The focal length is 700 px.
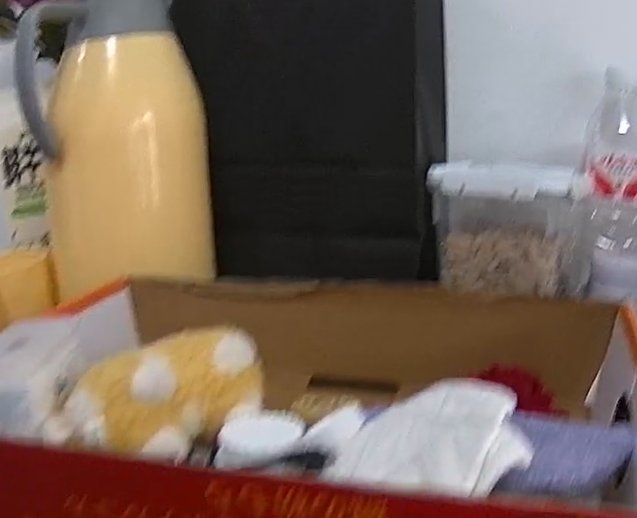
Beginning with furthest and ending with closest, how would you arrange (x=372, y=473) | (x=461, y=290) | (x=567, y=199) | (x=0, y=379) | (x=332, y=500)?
(x=567, y=199) → (x=461, y=290) → (x=0, y=379) → (x=372, y=473) → (x=332, y=500)

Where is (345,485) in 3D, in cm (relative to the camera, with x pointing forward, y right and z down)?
(19.6, 0.7, 6.6)

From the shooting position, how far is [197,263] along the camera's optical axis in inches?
22.85

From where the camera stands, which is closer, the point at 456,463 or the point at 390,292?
the point at 456,463

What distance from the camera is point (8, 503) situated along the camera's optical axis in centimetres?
24.9

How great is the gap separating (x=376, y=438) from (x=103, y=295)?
9.58 inches

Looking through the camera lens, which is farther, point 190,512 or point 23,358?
point 23,358

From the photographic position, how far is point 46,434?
288mm

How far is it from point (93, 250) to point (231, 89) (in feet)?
0.670

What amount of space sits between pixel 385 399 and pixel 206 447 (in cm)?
14.8

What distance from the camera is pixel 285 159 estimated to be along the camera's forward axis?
24.85 inches

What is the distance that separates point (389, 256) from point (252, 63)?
0.723 feet

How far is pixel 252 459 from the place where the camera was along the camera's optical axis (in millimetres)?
286

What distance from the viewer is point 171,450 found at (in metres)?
0.283

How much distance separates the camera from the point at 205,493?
0.699 ft

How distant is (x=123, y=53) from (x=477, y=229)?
1.039 feet

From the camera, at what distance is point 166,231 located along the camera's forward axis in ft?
1.809

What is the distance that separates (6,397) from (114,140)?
0.281 m

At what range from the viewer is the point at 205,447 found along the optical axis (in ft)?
1.006

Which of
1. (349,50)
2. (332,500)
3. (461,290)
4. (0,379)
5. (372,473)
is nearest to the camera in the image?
(332,500)

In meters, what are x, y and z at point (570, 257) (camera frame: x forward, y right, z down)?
(0.554, 0.206, -0.008)

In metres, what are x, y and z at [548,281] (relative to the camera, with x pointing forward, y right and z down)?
(0.541, 0.182, 0.013)

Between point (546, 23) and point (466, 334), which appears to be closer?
point (466, 334)
